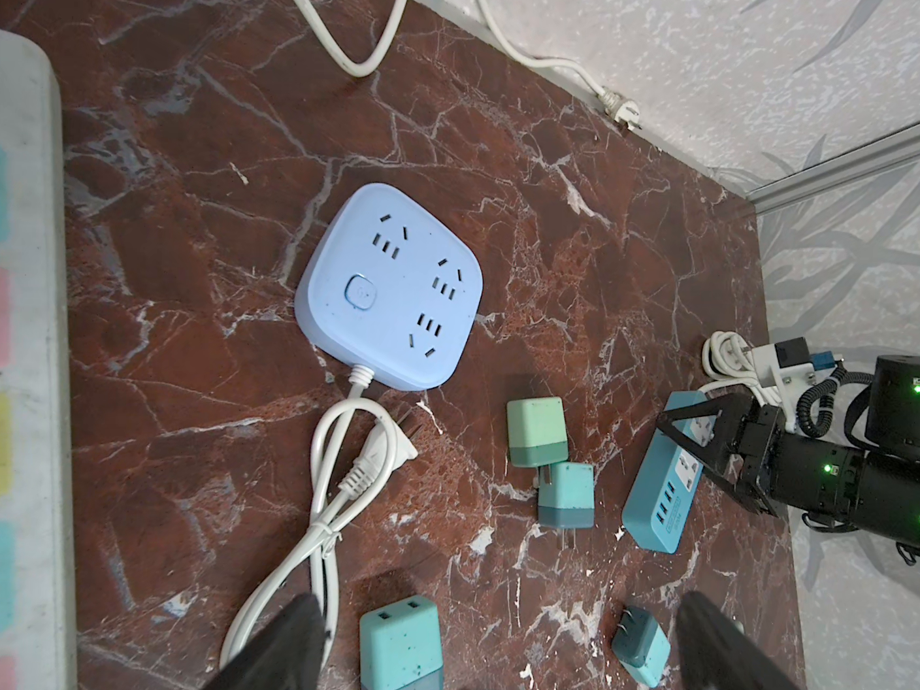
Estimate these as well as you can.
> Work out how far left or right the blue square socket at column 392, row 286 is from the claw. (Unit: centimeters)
Relative to the jaws, the side-to-side position of the blue square socket at column 392, row 286 is 5.9 cm left.
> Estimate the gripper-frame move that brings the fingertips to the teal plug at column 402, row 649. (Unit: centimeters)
From the current fingertip position, the teal plug at column 402, row 649 is reached by moving 5.2 cm left, 14.8 cm down and 8.9 cm forward.
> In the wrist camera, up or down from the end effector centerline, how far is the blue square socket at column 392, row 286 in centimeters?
Seen from the wrist camera, the blue square socket at column 392, row 286 sits off the gripper axis vertically, at 1.3 cm up.
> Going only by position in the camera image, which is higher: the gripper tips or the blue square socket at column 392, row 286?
The blue square socket at column 392, row 286 is higher in the camera image.
